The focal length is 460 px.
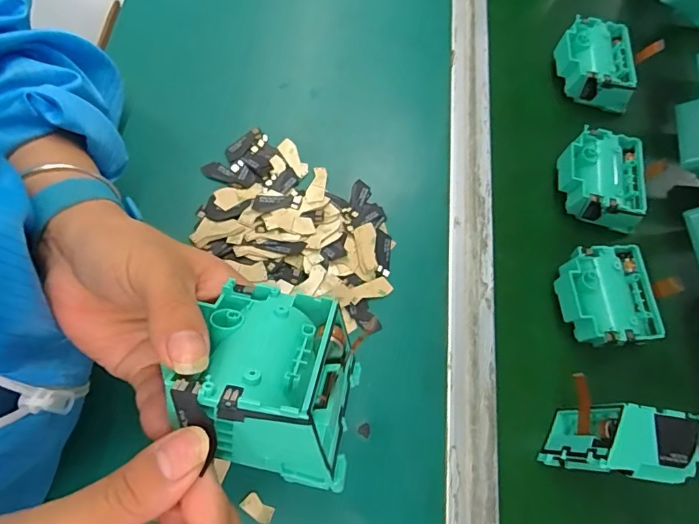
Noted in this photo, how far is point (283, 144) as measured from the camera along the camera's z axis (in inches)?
14.99

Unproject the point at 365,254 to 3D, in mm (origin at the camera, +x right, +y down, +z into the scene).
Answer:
(12, -6, 351)

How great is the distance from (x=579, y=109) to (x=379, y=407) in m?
0.357

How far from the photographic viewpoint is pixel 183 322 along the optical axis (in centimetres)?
17.9

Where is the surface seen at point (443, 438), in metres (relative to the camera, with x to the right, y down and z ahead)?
(0.065, 0.123, 0.321)

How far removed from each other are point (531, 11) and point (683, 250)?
30.7 centimetres

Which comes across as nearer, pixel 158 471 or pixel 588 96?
pixel 158 471

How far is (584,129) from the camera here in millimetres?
396

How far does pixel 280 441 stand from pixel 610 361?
308mm

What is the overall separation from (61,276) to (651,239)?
47.6 centimetres

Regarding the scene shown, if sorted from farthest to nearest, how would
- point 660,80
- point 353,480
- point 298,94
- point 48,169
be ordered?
point 298,94, point 660,80, point 353,480, point 48,169

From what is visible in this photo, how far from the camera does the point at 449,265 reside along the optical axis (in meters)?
0.370

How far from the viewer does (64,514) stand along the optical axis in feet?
0.463

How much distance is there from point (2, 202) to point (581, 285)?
36.4 centimetres

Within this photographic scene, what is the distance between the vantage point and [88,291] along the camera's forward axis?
0.705 feet

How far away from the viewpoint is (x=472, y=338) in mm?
351

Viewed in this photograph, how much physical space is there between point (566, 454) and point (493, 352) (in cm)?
8.2

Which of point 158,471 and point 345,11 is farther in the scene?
point 345,11

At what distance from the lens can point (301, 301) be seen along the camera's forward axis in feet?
0.725

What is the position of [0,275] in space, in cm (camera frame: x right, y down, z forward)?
(-14.0, 0.6, 18.5)

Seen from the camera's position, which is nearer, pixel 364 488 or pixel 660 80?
pixel 364 488

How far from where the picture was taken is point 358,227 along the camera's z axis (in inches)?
14.04

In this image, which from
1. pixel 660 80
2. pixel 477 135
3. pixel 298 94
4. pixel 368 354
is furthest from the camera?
pixel 298 94
